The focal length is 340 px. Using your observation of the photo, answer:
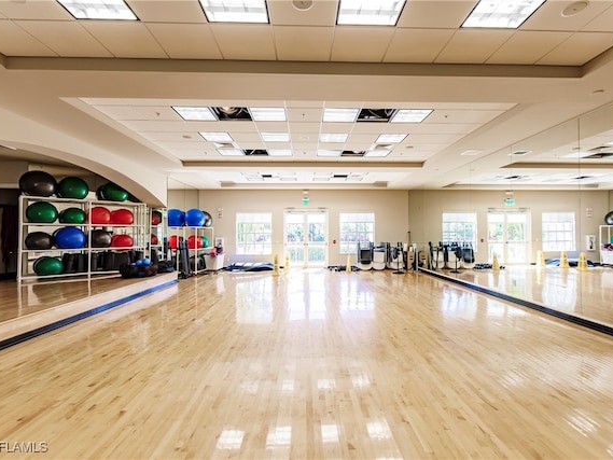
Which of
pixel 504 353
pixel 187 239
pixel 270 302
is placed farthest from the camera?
pixel 187 239

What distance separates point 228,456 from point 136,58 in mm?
3704

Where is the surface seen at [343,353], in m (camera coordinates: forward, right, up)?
(3.62, 0.39, -1.31)

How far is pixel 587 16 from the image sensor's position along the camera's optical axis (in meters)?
2.83

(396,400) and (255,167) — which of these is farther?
(255,167)

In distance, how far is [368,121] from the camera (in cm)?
548

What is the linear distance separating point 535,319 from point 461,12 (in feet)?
14.4

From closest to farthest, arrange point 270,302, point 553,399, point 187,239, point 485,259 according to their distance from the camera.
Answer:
point 553,399 < point 270,302 < point 485,259 < point 187,239

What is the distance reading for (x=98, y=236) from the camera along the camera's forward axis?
26.0 feet

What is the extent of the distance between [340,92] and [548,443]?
144 inches

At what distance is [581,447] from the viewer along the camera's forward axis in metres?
1.97

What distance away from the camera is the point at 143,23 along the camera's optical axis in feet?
9.98

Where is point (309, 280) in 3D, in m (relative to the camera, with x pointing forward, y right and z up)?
(9.45, 0.10, -1.40)

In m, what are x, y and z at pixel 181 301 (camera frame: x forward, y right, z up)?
(6.72, -2.41, -1.38)

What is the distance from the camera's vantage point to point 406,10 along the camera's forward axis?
2832 millimetres

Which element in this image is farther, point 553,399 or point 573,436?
point 553,399

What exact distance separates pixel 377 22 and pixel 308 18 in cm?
61

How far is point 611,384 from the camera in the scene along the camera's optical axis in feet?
9.19

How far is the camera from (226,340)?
4.12 metres

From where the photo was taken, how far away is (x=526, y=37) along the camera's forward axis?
10.3 feet

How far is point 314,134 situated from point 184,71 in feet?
9.72

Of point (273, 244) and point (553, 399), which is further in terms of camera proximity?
point (273, 244)

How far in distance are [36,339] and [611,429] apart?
18.7ft
